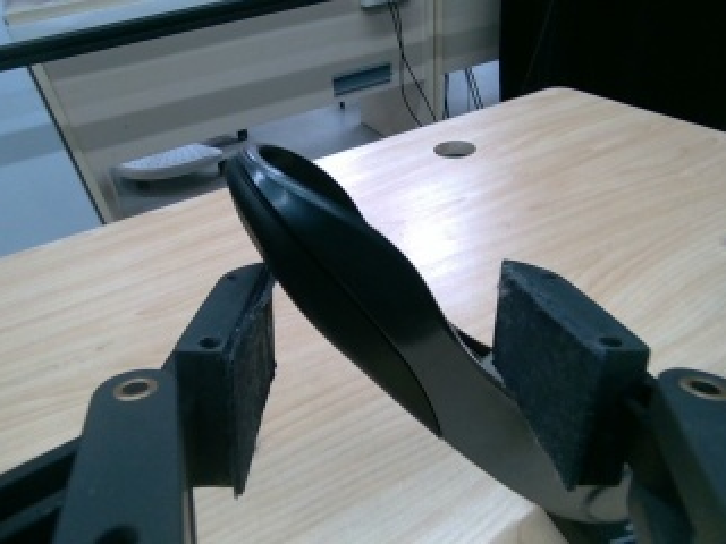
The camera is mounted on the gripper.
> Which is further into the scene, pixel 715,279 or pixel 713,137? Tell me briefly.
Pixel 713,137 is further away.
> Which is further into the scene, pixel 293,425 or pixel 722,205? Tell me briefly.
Pixel 722,205 is further away.
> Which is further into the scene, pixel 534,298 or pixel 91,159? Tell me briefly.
Pixel 91,159 is further away.
